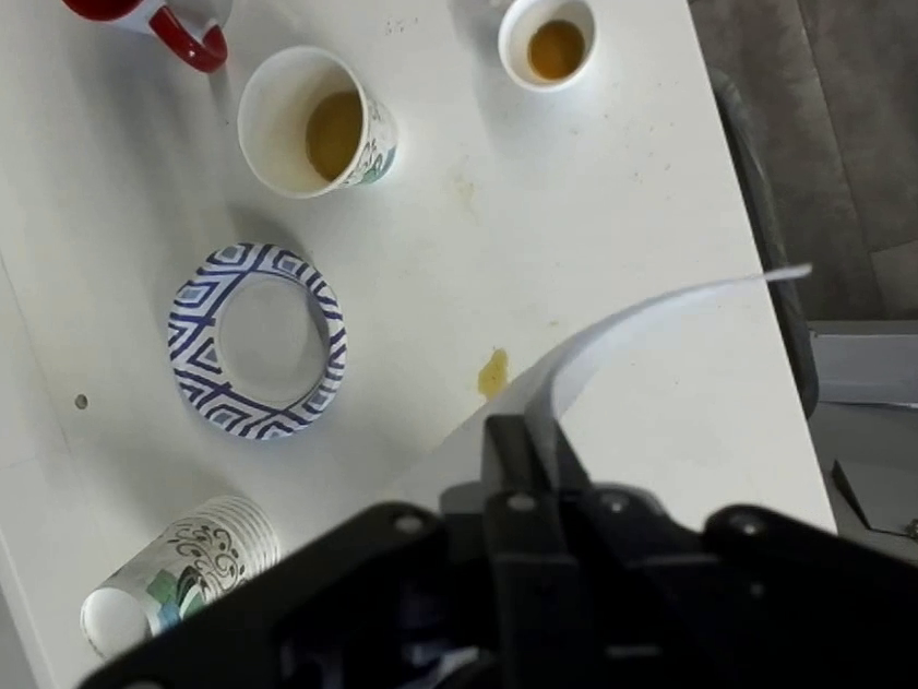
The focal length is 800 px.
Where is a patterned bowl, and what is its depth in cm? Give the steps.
Location: (258, 334)
Edge pixels: (230, 247), (284, 436)
Apparent size = √((284 - 230)² + (436 - 247)²) = 197 px
Actual size ≈ 14.9 cm
Distance from the camera = focal length × actual size / apparent size = 800 × 14.9 / 197 = 60.5 cm
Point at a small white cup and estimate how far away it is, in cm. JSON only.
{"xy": [514, 45], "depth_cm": 51.2}
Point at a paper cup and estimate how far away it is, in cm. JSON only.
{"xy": [301, 74], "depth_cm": 50.7}
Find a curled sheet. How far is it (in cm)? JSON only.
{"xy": [538, 407], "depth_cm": 16.5}
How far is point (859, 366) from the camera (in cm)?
119.7
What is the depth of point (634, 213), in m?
0.54
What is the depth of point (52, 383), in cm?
72.2
